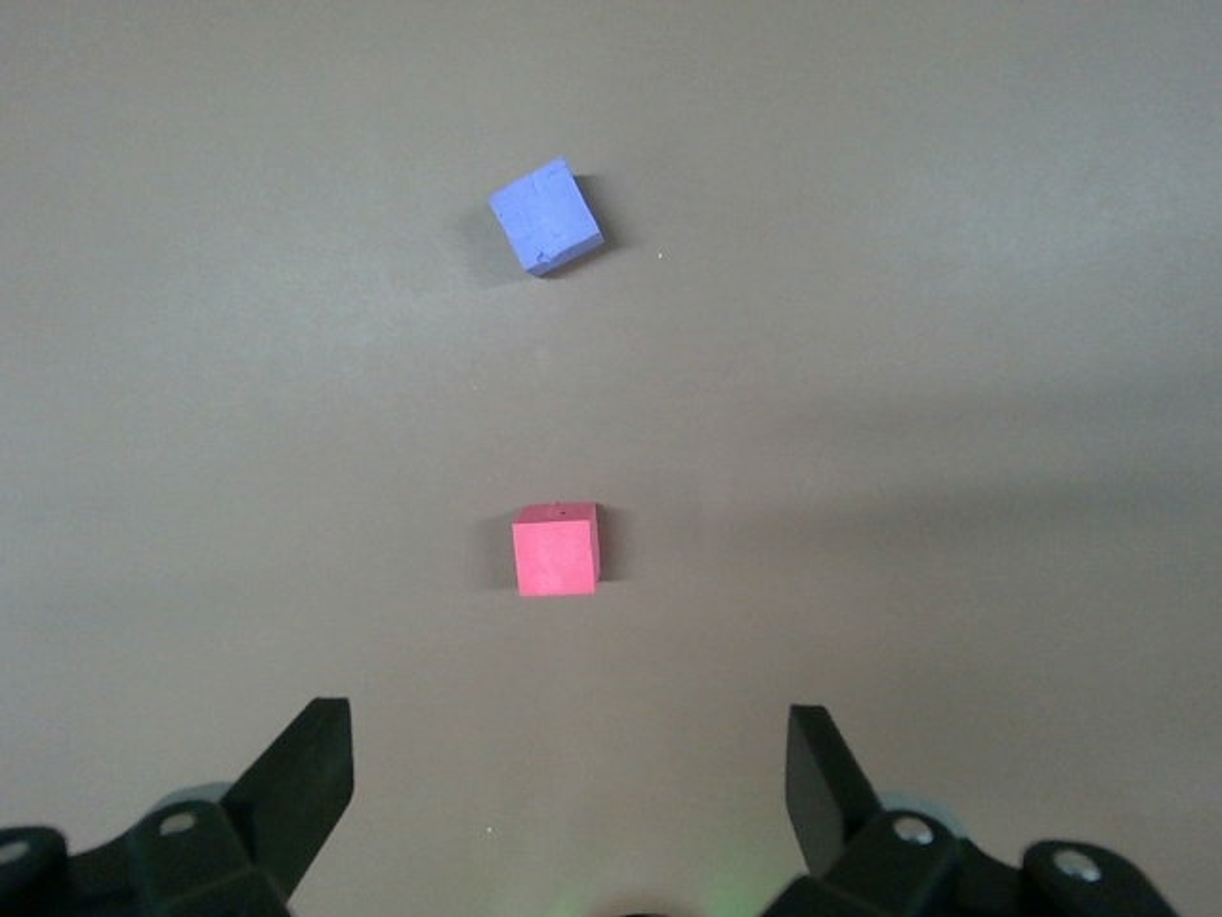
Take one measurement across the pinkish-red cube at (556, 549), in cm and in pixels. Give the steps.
Actual size ≈ 6.5 cm
Endpoints: (514, 549), (598, 549)
Apparent size = 598 - 514 = 84 px
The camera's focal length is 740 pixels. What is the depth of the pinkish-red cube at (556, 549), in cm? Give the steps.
Distance = focal length × actual size / apparent size = 740 × 6.5 / 84 = 57.3 cm
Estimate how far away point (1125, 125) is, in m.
0.557
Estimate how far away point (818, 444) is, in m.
0.609
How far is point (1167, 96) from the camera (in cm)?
55.3
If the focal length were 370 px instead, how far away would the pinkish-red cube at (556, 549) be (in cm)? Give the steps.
Distance = focal length × actual size / apparent size = 370 × 6.5 / 84 = 28.6 cm
